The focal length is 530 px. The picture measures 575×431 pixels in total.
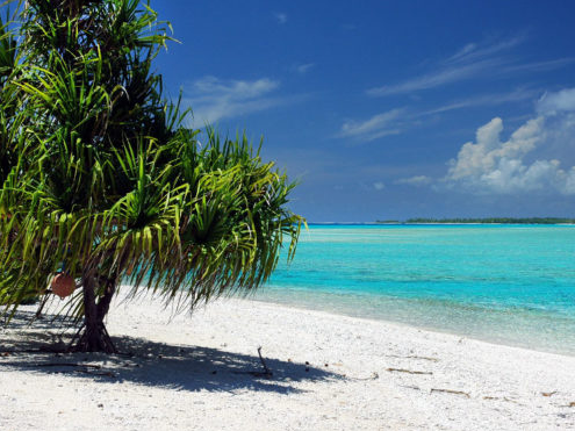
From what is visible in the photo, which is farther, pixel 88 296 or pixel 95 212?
pixel 88 296

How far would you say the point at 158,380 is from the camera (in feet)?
17.5

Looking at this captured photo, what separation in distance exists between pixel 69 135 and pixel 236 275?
2168mm

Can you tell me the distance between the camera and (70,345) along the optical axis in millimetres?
6299

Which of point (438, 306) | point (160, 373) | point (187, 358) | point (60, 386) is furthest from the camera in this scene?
point (438, 306)

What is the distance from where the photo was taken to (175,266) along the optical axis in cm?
526

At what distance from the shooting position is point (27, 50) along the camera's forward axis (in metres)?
6.03

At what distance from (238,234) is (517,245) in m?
65.3

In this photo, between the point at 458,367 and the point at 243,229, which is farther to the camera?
the point at 458,367

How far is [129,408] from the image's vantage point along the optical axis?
14.1 feet

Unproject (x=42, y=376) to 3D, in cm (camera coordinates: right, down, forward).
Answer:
(-231, 152, 506)

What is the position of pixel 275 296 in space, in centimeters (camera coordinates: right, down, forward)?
(-41, 294, 1915)

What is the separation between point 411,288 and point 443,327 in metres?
8.28

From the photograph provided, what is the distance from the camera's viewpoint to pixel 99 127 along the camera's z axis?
573 centimetres

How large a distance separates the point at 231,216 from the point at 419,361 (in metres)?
3.95

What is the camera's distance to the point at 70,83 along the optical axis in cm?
529

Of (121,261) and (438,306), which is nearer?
(121,261)

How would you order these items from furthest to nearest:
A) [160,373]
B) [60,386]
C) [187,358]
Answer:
[187,358] → [160,373] → [60,386]

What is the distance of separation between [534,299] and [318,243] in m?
54.3

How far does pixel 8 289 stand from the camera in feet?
18.4

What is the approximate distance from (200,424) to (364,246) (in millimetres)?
57212

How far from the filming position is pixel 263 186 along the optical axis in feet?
19.3

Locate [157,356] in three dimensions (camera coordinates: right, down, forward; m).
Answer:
(-1.63, 1.77, 6.69)
